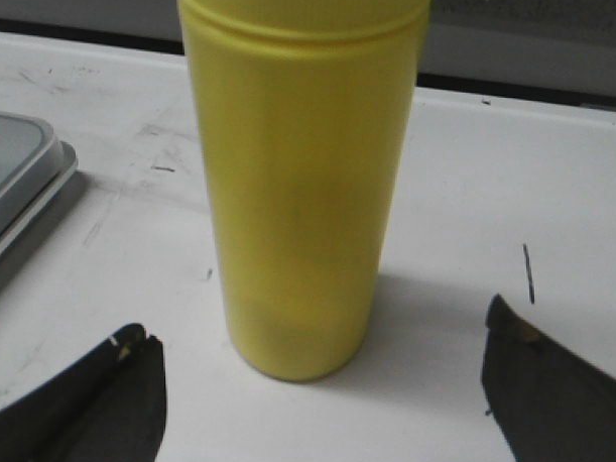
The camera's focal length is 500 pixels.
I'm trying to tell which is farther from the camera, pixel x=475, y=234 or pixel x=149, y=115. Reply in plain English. Pixel x=149, y=115 lies farther out.
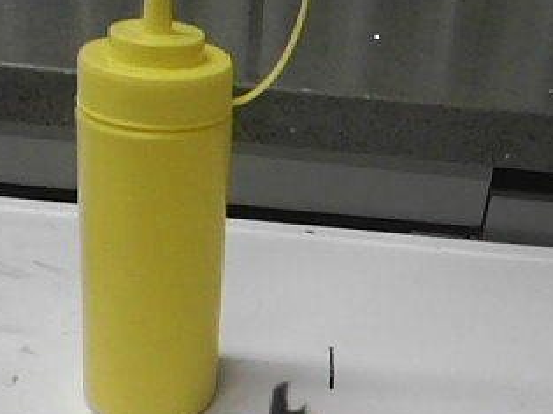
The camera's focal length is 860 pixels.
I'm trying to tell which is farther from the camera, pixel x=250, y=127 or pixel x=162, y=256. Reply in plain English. Pixel x=250, y=127 lies farther out.
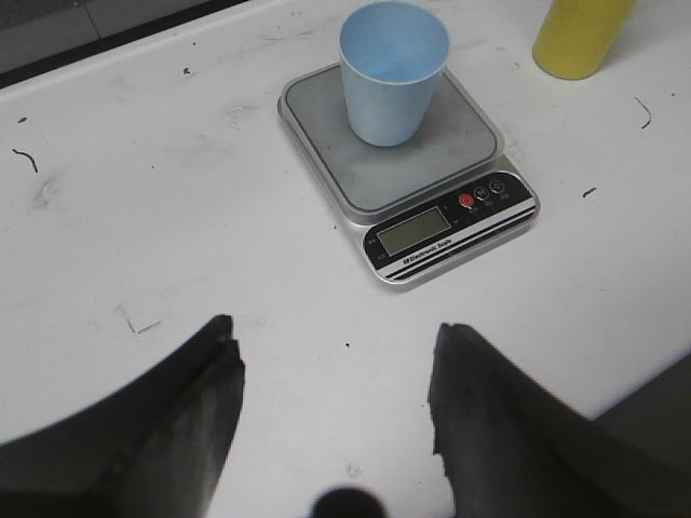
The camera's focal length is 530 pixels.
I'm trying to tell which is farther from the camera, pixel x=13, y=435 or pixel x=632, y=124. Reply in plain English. Pixel x=632, y=124 lies farther out.
